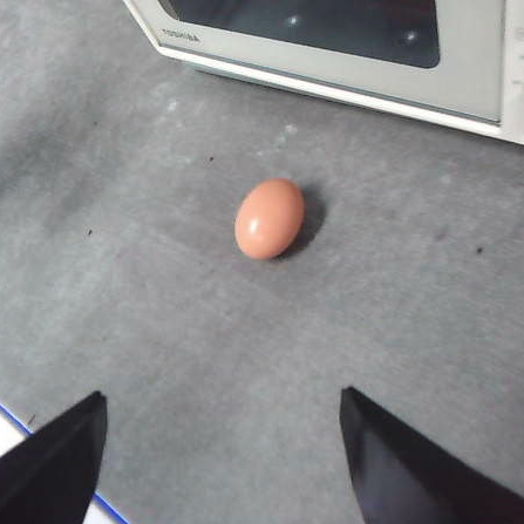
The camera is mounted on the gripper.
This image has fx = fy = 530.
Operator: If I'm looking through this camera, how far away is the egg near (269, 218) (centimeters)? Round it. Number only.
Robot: 34
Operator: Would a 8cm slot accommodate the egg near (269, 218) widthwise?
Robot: Yes.
